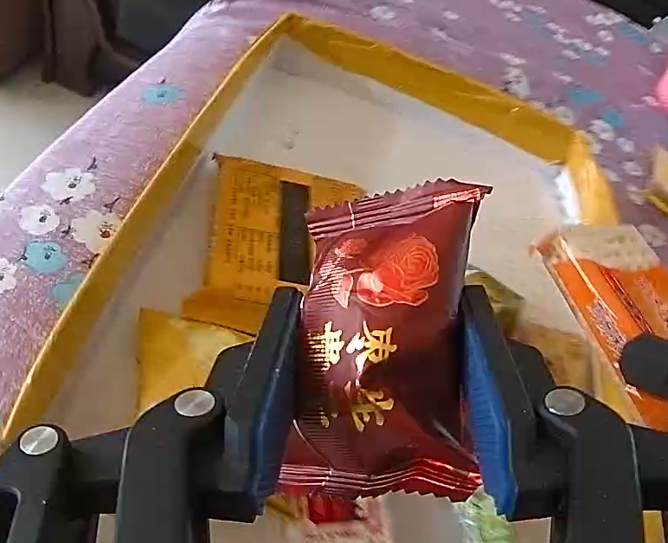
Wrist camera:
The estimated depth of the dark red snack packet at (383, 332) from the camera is 10 cm.
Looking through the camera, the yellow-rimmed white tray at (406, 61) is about 32 cm away.
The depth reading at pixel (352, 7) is 40 cm.
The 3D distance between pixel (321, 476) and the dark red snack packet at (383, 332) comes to 3 cm.
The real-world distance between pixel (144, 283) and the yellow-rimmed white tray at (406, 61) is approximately 22 cm.
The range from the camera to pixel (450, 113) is 34 cm.
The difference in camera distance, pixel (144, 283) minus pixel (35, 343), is 3 cm.
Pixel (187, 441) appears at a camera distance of 7 cm.
